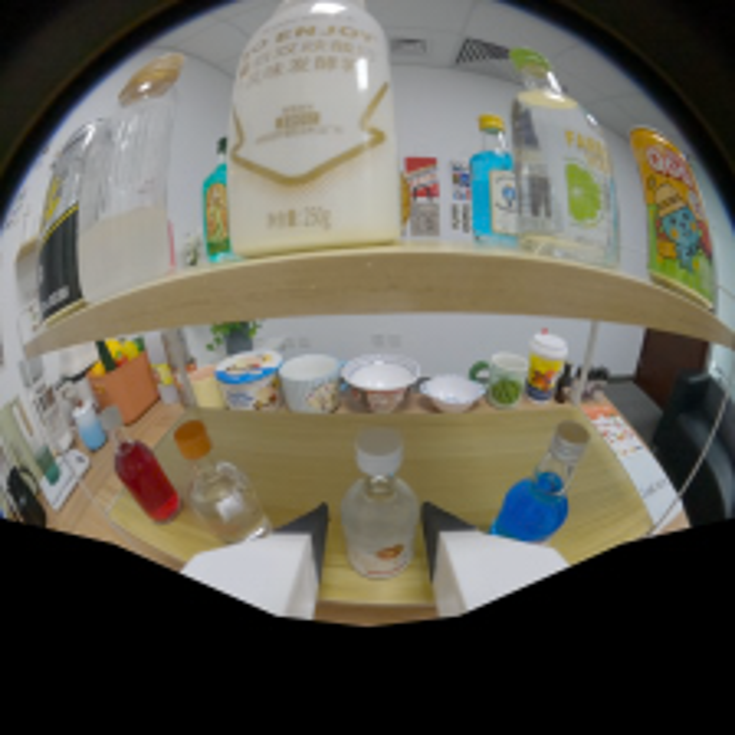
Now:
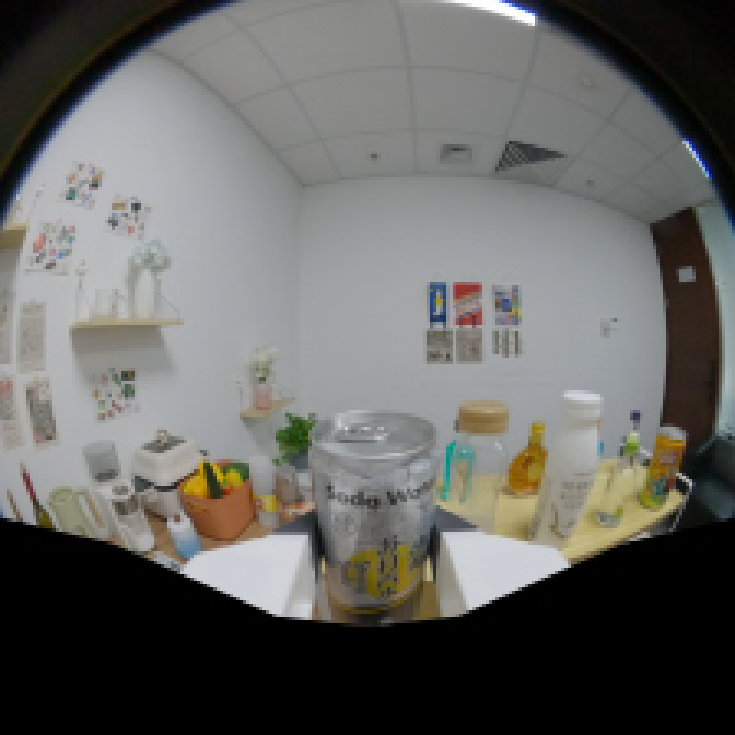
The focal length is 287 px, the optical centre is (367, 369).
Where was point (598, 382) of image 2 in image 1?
hidden
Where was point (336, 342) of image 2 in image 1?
hidden
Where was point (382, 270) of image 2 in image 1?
hidden
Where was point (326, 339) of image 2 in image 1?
hidden
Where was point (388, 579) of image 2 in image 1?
moved
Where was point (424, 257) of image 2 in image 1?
hidden
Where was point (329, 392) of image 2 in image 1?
hidden
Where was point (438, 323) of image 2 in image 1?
hidden
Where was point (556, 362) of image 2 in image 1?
hidden
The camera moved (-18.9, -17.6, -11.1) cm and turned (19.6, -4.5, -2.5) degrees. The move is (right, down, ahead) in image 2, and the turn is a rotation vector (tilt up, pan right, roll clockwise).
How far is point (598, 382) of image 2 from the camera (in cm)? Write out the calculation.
Same point in image 1: hidden, so can't triangulate
Depth by eye ≈ 176.3 cm
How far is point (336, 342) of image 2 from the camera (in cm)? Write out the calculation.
Same point in image 1: hidden, so can't triangulate
Depth by eye ≈ 206.6 cm
